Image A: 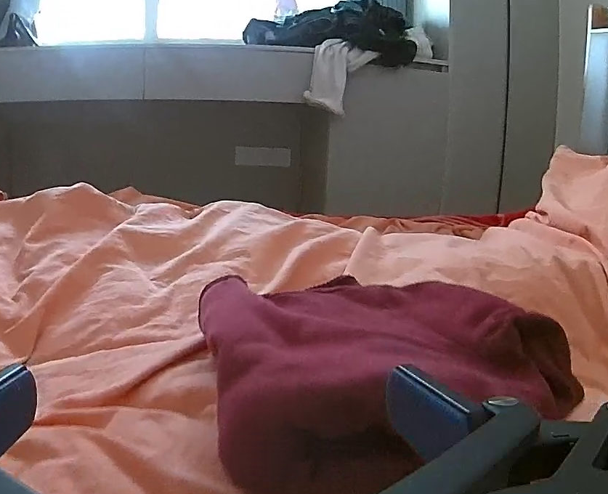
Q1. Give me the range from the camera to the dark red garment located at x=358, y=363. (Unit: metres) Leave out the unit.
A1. 0.28

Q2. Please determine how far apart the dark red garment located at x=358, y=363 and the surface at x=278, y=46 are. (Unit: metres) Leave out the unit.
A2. 1.84

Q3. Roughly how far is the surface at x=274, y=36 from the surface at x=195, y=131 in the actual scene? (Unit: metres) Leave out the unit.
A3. 0.63

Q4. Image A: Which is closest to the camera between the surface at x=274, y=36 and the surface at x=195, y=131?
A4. surface at x=274, y=36

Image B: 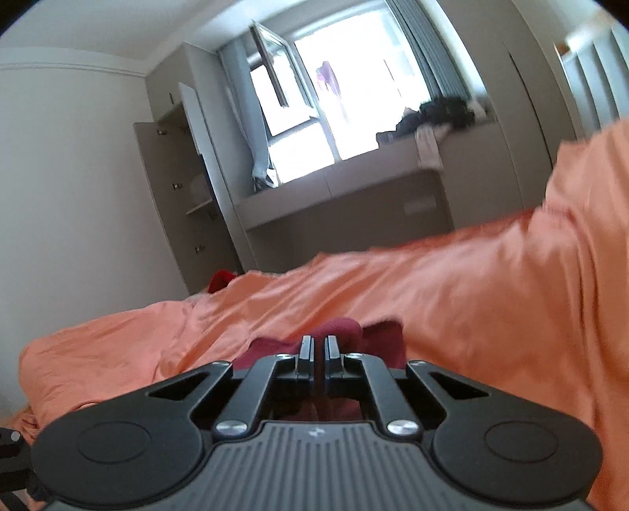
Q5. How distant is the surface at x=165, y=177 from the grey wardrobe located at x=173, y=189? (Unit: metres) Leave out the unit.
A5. 0.13

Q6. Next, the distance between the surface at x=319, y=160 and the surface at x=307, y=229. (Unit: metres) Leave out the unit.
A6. 0.63

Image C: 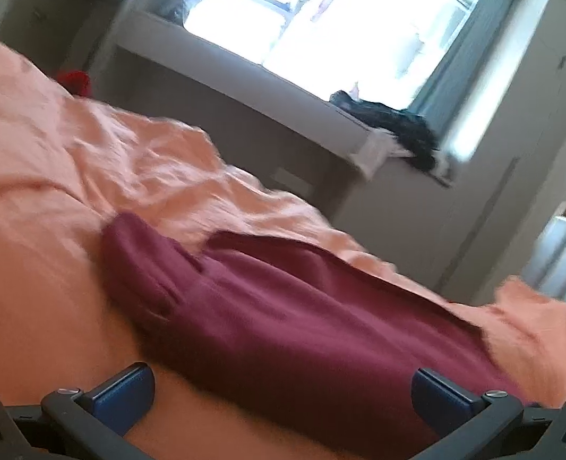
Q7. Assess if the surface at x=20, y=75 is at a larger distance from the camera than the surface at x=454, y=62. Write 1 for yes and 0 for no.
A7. 0

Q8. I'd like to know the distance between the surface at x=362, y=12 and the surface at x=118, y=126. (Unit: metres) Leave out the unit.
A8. 2.46

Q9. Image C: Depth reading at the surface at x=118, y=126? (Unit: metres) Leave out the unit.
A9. 0.68

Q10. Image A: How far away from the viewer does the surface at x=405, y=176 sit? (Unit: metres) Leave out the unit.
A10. 2.05

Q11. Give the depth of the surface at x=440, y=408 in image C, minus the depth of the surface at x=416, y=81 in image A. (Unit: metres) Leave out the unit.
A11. -1.86

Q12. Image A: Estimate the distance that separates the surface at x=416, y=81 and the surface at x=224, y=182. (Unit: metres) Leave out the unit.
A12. 0.99

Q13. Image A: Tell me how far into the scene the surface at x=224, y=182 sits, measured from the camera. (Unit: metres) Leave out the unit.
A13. 2.46

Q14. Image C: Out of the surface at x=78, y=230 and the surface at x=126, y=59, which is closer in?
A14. surface at x=78, y=230

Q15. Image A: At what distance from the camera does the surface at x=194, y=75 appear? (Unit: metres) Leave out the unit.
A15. 1.84

